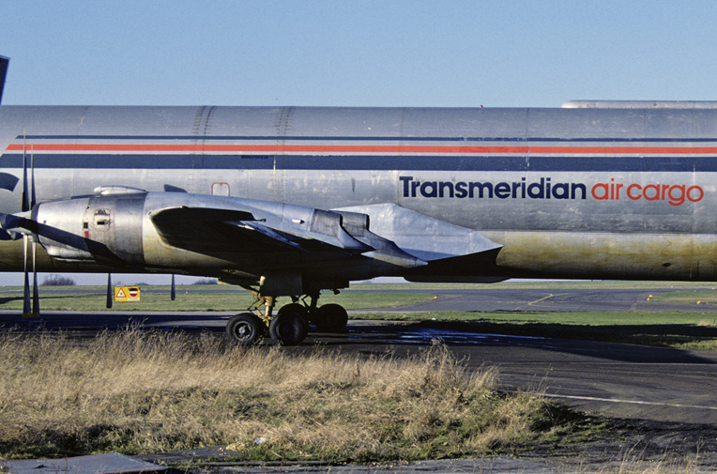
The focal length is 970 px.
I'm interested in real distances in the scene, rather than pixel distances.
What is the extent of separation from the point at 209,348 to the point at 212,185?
462cm

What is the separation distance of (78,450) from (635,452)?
22.5 feet

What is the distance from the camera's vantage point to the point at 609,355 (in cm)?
2304

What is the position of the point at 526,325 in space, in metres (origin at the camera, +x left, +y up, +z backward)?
(-5.82, -3.07, -33.73)

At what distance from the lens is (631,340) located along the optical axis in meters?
27.4

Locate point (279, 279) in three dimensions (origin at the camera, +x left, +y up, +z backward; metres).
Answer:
(1.95, -1.04, -23.92)

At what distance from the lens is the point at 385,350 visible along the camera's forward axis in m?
22.7

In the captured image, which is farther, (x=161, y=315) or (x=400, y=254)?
(x=161, y=315)

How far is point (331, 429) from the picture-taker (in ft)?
42.3

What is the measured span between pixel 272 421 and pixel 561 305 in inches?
1989

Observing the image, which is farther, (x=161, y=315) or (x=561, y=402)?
(x=161, y=315)

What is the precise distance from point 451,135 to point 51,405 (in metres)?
13.4

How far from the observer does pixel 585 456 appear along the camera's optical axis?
11722mm

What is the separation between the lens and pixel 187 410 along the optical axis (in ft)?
46.2

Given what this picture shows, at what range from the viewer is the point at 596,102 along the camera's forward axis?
2514cm

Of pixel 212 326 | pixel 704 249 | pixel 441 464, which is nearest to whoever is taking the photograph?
pixel 441 464

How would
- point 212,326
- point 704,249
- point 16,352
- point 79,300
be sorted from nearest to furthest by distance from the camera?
point 16,352 → point 704,249 → point 212,326 → point 79,300

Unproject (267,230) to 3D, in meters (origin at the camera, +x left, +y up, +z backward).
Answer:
(2.02, 0.14, -21.63)

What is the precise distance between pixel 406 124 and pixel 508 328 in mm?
10190

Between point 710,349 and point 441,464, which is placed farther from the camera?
point 710,349

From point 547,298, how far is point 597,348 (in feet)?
179

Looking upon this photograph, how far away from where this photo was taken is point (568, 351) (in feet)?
78.2

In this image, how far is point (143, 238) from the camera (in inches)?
882
